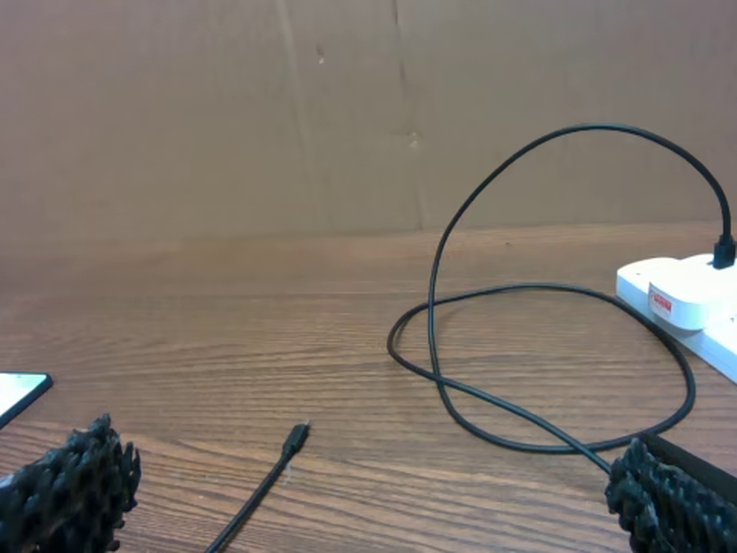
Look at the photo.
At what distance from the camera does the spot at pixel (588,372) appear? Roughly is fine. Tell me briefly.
I'd say 360 millimetres.
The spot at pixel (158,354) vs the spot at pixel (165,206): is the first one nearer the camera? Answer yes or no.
yes
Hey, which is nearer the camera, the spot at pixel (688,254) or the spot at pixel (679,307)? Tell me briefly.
The spot at pixel (679,307) is in front.
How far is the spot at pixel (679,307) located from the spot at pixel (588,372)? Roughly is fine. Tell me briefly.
About 77 millimetres apart.
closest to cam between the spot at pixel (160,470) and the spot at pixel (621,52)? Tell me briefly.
It looks like the spot at pixel (160,470) is nearer.
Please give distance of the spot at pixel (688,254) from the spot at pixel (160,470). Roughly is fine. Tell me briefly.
Around 505 millimetres.
